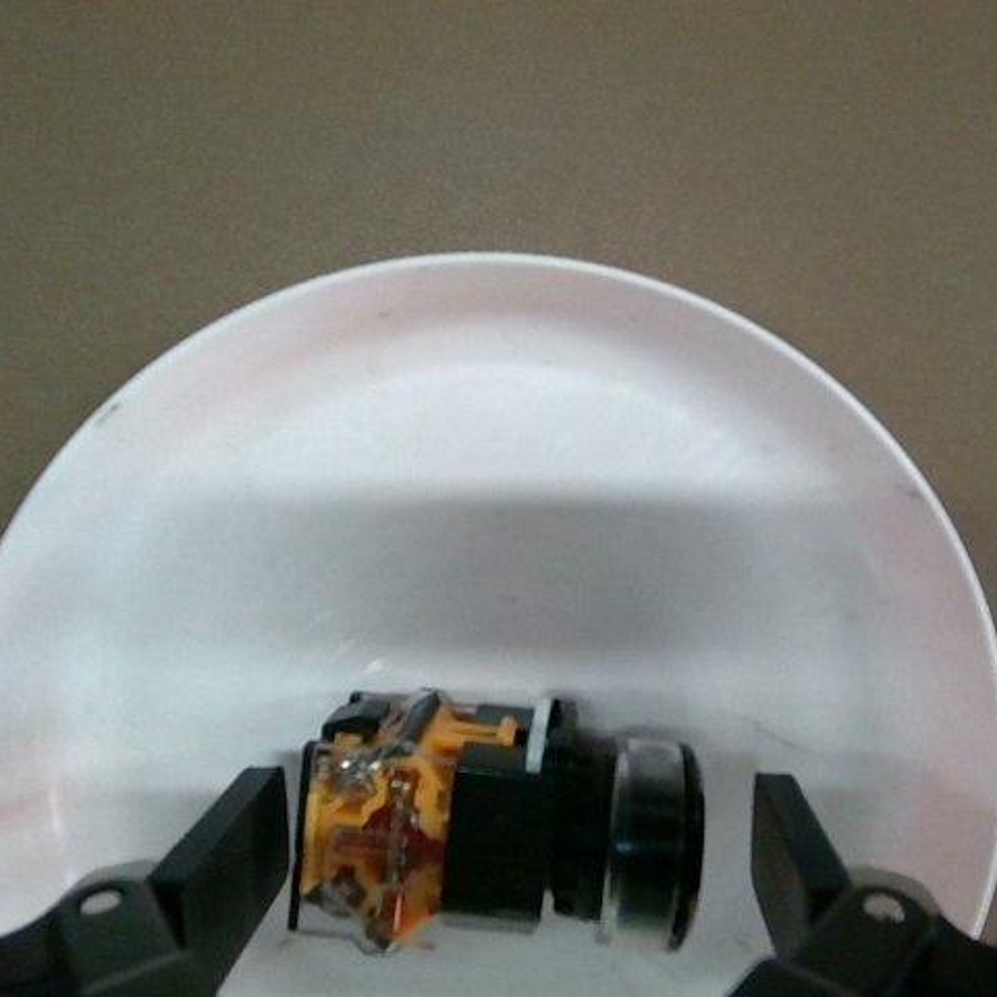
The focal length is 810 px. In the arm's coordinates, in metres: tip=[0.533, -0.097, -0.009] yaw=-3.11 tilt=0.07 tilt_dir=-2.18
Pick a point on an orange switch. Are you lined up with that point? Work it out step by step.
Orange switch: at (495, 833)
Going straight down, the gripper lands at: (527, 794)
Error right in the picture ≈ -0.005 m
Error up in the picture ≈ 0.008 m (as if seen from straight overhead; perspective puts the point's pixel below the landing spot)
Picture right, in the arm's axes = (cos(yaw), sin(yaw)) = (cos(-3.11), sin(-3.11)) = (-1.000, -0.032)
Picture up, in the arm's axes = (-sin(yaw), cos(yaw)) = (0.032, -1.000)
Move = error right × picture right + error up × picture up = -0.005 × (-1.000, -0.032) + 0.008 × (0.032, -1.000) = (0.005, -0.008) m
Goal = tip + move = (0.533, -0.097) + (0.005, -0.008) = (0.538, -0.105) m
Length of the move = √(0.005² + (-0.008)²) = 0.009 m
Lined up (within 0.02 m)? 0.009 < 0.02, so yes
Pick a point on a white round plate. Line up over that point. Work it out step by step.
White round plate: at (474, 522)
Going straight down, the gripper lands at: (527, 794)
Error right in the picture ≈ -0.009 m
Error up in the picture ≈ 0.056 m
Picture right, in the arm's axes = (cos(yaw), sin(yaw)) = (cos(-3.11), sin(-3.11)) = (-1.000, -0.032)
Picture up, in the arm's axes = (-sin(yaw), cos(yaw)) = (0.032, -1.000)
Move = error right × picture right + error up × picture up = -0.009 × (-1.000, -0.032) + 0.056 × (0.032, -1.000) = (0.011, -0.056) m
Goal = tip + move = (0.533, -0.097) + (0.011, -0.056) = (0.544, -0.153) m
Length of the move = √(0.011² + (-0.056)²) = 0.057 m
Lined up before moving (within 0.02 m)? 0.057 ≥ 0.02, so no
